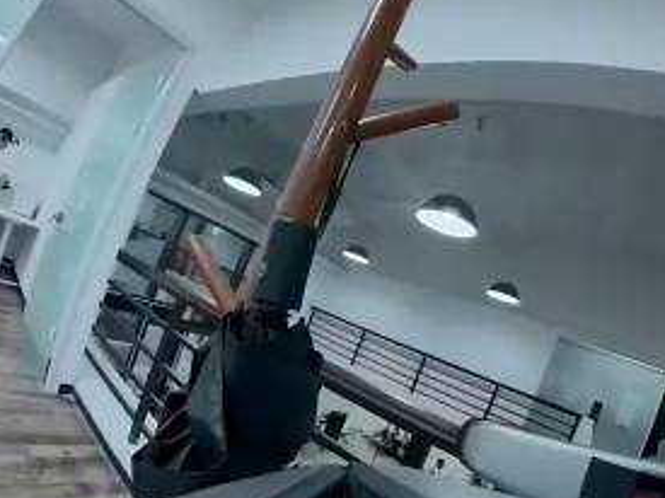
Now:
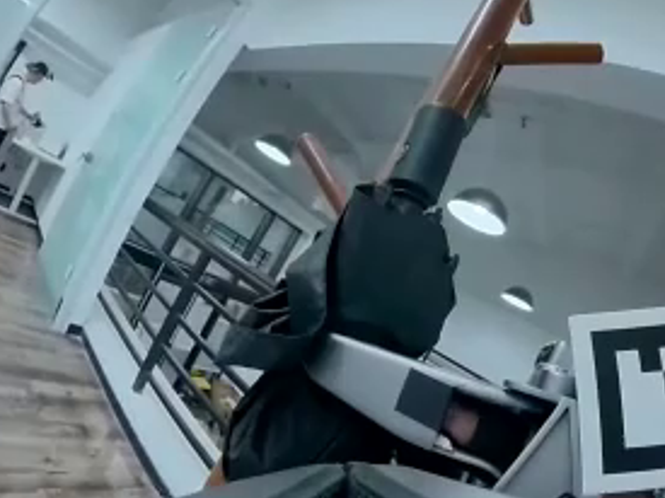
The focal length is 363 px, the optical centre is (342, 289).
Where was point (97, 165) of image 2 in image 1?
[69, 222]
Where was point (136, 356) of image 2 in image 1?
[128, 408]
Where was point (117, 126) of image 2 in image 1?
[83, 183]
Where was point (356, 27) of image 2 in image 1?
[298, 61]
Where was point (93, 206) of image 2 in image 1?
[70, 262]
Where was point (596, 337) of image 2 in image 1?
moved
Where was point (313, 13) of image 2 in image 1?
[256, 50]
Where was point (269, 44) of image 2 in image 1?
[219, 86]
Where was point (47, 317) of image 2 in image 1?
[37, 380]
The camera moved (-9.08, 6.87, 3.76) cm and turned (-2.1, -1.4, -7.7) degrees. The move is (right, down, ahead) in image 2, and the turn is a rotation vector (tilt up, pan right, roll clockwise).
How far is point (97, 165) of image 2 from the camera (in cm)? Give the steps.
In image 1: (69, 222)
Lens distortion: too large to triangulate
Depth by eye ≈ 221.0 cm
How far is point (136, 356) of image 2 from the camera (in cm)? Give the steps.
In image 1: (128, 408)
Lens distortion: too large to triangulate
Depth by eye ≈ 193.9 cm
